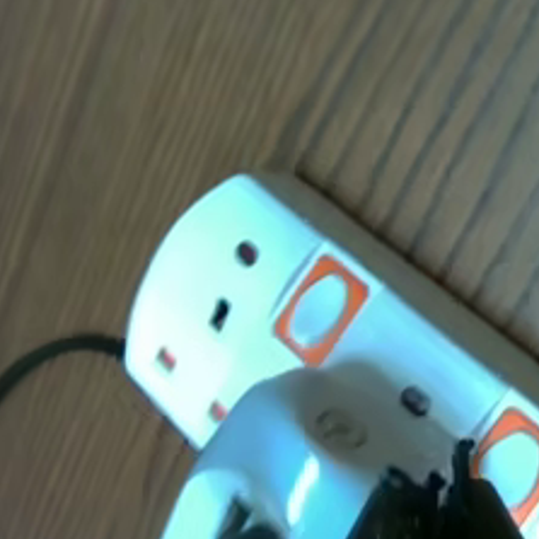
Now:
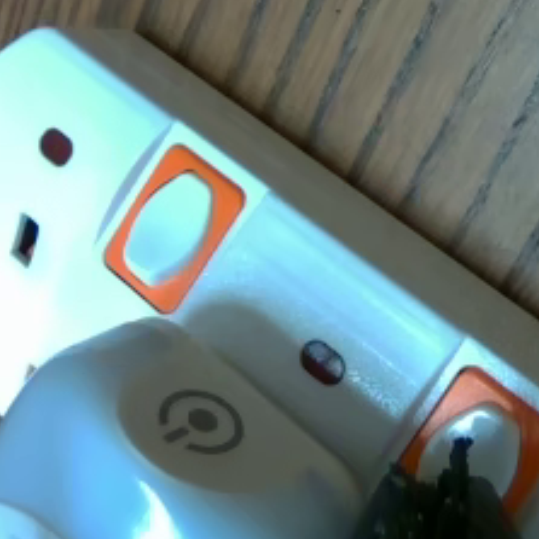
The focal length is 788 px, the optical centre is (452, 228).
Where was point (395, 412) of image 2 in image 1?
[461, 435]
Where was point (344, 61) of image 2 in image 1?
[437, 201]
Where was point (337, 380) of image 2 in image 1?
[423, 413]
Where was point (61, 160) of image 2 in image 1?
[249, 263]
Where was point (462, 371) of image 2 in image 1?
[506, 411]
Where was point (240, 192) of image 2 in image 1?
[365, 287]
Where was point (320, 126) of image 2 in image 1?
[418, 244]
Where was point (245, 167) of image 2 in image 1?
[369, 272]
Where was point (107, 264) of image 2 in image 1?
[275, 333]
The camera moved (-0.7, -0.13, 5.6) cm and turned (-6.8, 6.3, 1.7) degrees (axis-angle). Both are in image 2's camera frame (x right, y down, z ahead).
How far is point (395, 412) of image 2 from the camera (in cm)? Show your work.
Same point in image 1: (461, 435)
Lens distortion: small
Without the rotation = (461, 435) rotated by (6.8, -6.3, -1.7) degrees = (379, 339)
Disparity in y = 339 − 412 = -73 px
Pixels from centre = 339 − 228 = 111 px
Depth = (focal length × move down − pixels from centre × move ahead) / disparity = (788 × (-0.13) − 111 × 5.6) / (-73) = (-102.44 − 621.6) / (-73) = -724.04 / (-73) = 9.9 cm
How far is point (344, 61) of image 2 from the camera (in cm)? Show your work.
Same point in image 1: (437, 201)
Lens distortion: small
Without the rotation = (437, 201) rotated by (6.8, -6.3, -1.7) degrees = (347, 108)
Disparity in y = 108 − 61 = 47 px
Pixels from centre = 108 − 228 = -120 px
Depth = (focal length × move down − pixels from centre × move ahead) / disparity = (788 × (-0.13) − (-120) × 5.6) / 47 = (-102.44 − (-672)) / 47 = 569.56 / 47 = 12.1 cm
